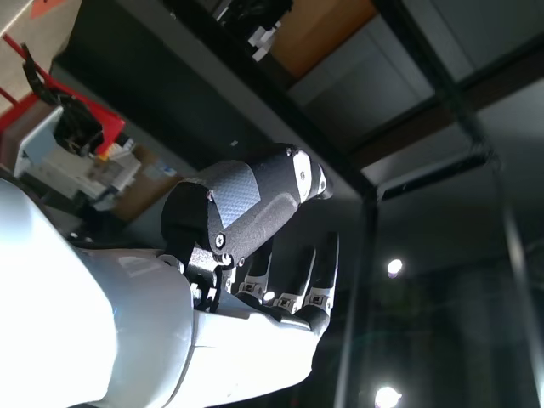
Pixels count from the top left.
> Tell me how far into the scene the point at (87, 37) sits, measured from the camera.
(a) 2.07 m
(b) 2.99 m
b
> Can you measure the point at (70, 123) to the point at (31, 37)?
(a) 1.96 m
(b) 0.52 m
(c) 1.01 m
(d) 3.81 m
c
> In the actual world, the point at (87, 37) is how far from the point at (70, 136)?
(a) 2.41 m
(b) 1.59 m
b
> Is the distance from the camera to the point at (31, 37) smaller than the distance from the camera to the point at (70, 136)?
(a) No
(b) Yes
a
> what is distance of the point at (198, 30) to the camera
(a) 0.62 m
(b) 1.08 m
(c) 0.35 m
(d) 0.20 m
a
